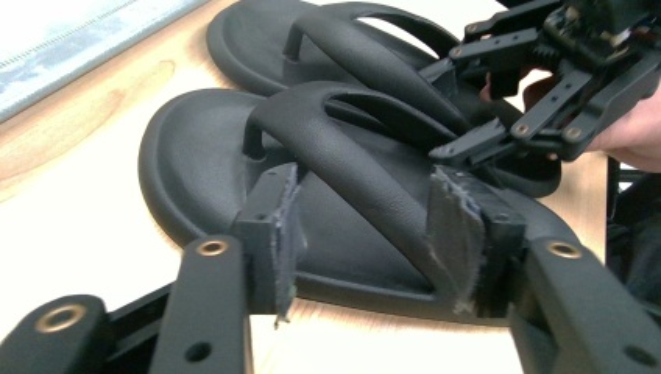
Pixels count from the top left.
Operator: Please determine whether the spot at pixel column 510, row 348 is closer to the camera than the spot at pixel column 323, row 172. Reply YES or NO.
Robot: NO
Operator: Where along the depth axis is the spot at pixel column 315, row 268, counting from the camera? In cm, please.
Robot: 17
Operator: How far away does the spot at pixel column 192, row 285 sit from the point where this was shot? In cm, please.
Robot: 6
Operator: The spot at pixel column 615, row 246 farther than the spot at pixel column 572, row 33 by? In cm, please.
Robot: 10
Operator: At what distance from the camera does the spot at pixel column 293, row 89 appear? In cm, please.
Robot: 17
